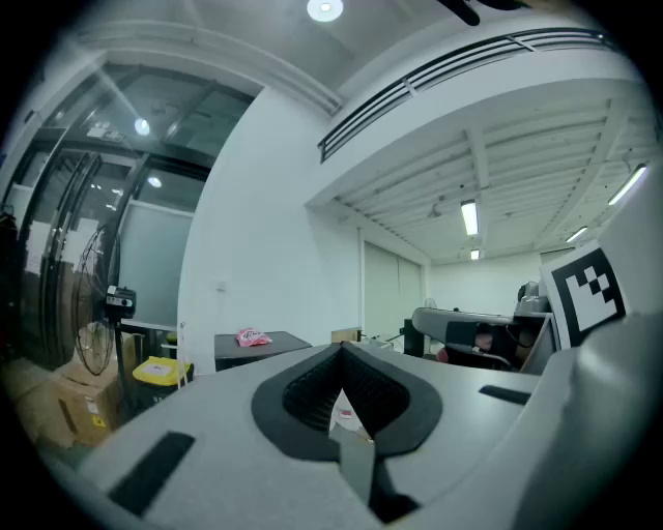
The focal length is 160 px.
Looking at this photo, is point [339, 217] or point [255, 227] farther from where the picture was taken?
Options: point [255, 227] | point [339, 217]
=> point [339, 217]
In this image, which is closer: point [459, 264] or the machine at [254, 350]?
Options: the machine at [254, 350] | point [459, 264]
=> the machine at [254, 350]
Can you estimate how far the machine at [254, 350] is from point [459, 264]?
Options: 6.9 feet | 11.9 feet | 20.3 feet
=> 20.3 feet
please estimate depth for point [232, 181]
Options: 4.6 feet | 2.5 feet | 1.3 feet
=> 4.6 feet
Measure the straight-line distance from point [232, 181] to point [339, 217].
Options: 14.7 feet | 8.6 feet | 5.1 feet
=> 5.1 feet
